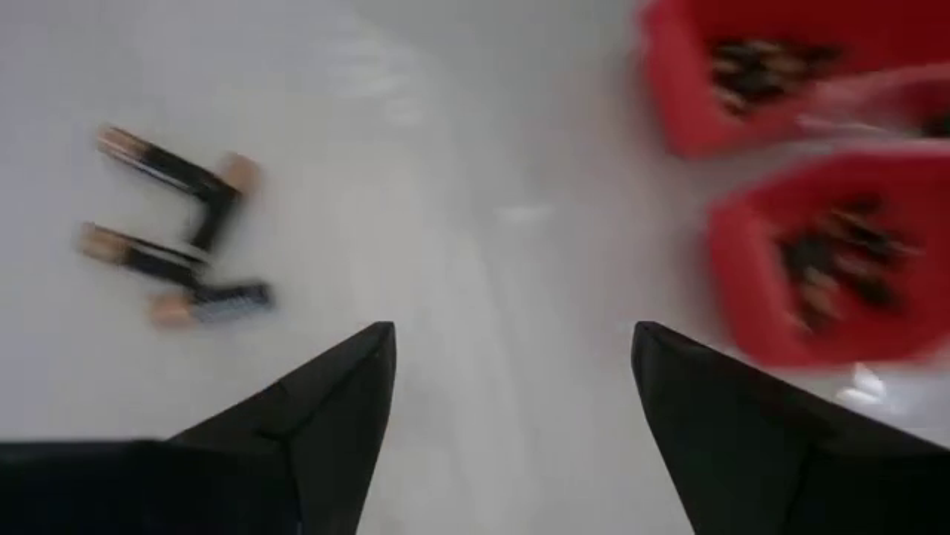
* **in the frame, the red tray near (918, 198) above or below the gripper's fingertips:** Above.
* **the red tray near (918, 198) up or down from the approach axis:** Down.
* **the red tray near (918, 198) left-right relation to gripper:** Right.
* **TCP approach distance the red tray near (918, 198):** 26.1 cm.
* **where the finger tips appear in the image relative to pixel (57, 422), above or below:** Above.
